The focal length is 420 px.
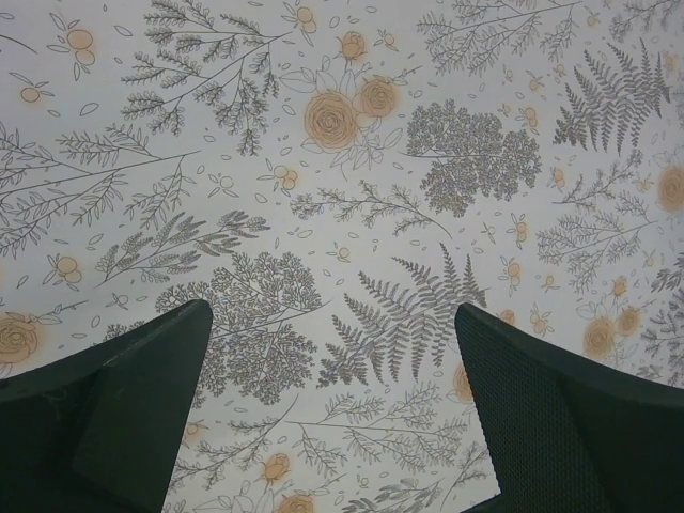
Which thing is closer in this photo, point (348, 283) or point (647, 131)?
point (348, 283)

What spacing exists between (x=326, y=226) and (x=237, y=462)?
17.5 cm

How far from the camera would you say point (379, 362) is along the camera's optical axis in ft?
1.048

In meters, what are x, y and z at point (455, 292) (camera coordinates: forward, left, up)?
(0.338, -0.099, -0.026)

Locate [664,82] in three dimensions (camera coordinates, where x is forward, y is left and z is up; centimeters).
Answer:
(40.2, -32.1, 17.2)

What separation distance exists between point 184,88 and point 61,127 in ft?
0.242

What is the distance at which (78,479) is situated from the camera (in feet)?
0.247

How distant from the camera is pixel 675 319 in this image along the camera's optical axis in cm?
43.4

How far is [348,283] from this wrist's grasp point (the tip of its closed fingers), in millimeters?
157

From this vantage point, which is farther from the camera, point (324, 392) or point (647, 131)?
point (647, 131)

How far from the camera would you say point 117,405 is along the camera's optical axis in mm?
88

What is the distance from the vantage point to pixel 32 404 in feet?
0.210

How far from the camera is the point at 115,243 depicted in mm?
253

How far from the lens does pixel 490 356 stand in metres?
0.116

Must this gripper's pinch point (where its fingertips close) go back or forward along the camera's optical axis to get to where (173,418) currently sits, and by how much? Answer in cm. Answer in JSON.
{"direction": "back", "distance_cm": 3.1}

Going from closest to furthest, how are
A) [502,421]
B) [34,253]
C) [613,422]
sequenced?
[613,422] → [502,421] → [34,253]

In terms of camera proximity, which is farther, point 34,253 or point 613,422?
point 34,253

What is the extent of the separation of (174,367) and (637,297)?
455 mm

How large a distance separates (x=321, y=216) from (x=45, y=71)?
0.598 feet

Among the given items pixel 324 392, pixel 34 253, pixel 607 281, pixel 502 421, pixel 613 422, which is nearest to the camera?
pixel 613 422

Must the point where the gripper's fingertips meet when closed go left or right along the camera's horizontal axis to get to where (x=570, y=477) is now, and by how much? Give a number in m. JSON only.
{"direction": "right", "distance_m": 0.045}

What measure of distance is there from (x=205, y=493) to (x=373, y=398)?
134 mm

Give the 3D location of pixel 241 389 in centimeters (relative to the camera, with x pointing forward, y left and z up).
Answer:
(28.5, 6.3, -8.8)

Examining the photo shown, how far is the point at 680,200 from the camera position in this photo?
42.3cm

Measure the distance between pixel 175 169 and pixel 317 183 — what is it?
0.093m

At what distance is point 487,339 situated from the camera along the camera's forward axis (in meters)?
0.117

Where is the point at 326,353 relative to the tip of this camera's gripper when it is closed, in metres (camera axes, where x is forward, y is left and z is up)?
(0.155, 0.004, -0.049)
